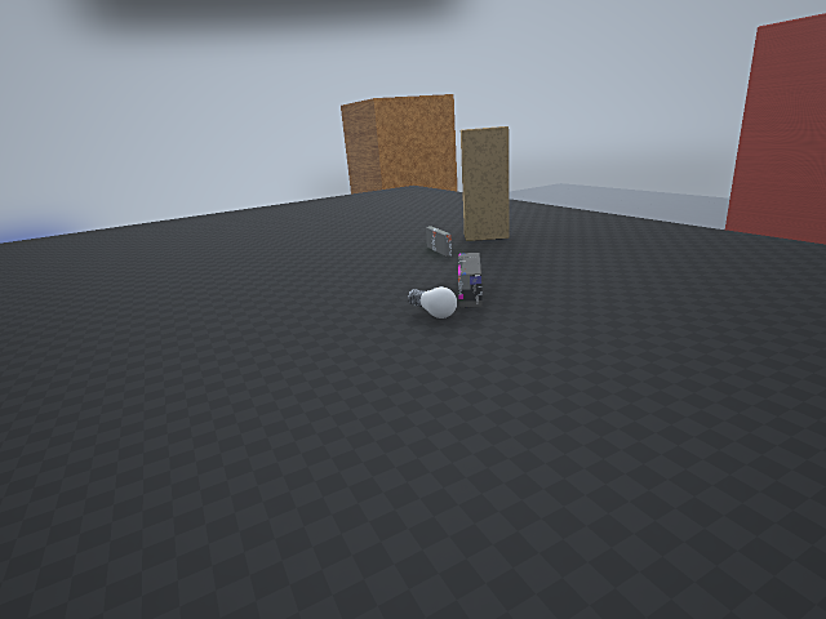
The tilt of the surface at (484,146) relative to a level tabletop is 90°.
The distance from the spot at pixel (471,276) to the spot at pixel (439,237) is 18.9 centimetres.
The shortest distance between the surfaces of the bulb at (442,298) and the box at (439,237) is 16.9 centimetres.
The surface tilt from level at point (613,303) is 0°.
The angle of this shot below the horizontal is 21°.
